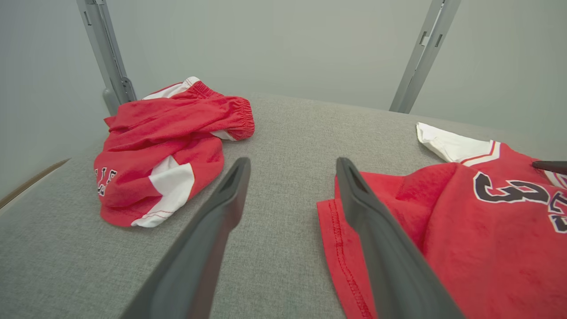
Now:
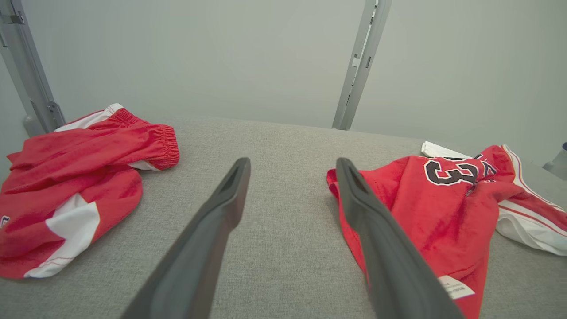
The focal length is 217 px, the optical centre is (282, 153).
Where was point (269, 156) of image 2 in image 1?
[337, 135]
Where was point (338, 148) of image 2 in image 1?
[408, 131]
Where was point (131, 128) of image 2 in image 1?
[210, 99]
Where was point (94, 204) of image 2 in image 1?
[188, 165]
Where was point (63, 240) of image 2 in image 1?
[161, 196]
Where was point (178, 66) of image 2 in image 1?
[237, 44]
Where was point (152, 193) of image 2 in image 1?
[232, 161]
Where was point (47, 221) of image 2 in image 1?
[150, 177]
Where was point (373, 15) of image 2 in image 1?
out of view
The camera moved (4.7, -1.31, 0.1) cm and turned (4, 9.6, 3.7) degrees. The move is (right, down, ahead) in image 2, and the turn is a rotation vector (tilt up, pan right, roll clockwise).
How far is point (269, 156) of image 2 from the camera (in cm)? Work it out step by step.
Match in image 1: (337, 135)
Lens distortion: small
Without the rotation = (337, 135) rotated by (-4, -9.6, -3.7) degrees = (299, 148)
Shift in x = 299 - 269 = 30 px
Pixels from centre = 299 - 282 = 17 px
Depth = (focal length * move right - pixels from centre * move ahead) / shift = (217 * 4.7 - 17 * 0.1) / 30 = (1019.9 - 1.7) / 30 = 1018.2 / 30 = 33.9 cm
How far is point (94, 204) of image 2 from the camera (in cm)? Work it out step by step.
Match in image 1: (188, 165)
Lens distortion: too large to triangulate
Estimated depth ~ 18.9 cm
